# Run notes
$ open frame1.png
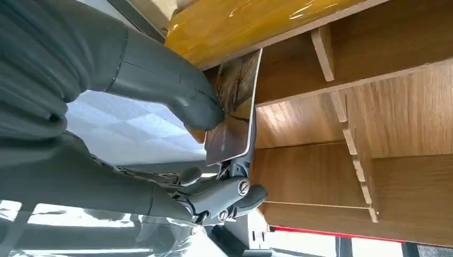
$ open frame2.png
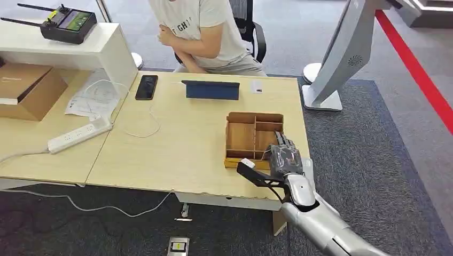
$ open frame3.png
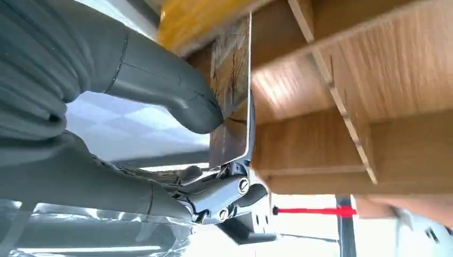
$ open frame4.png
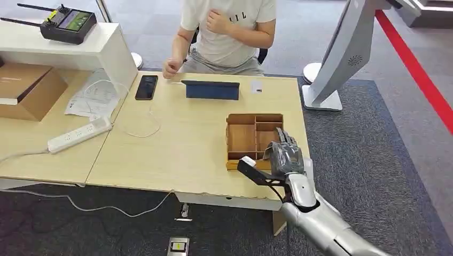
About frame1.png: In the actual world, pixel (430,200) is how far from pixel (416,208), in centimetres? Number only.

1.2

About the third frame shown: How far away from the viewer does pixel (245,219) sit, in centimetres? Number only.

119.4

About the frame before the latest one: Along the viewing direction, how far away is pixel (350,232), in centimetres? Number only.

290.3

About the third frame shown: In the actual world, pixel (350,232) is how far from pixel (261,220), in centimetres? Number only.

230.6

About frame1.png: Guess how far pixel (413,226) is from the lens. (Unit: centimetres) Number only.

18.8

